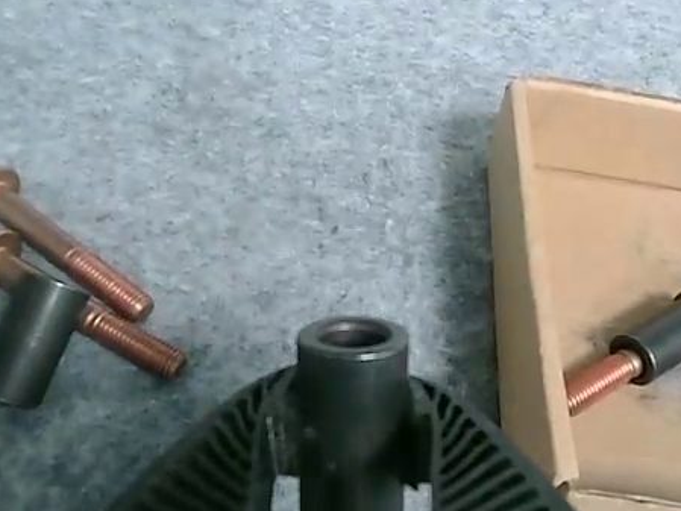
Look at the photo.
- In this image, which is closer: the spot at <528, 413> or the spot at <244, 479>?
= spot at <244, 479>
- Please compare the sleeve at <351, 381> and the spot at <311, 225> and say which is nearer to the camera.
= sleeve at <351, 381>
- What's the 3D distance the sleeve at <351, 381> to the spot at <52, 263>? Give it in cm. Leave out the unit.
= 13.9
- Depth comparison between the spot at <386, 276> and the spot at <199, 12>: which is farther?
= spot at <199, 12>
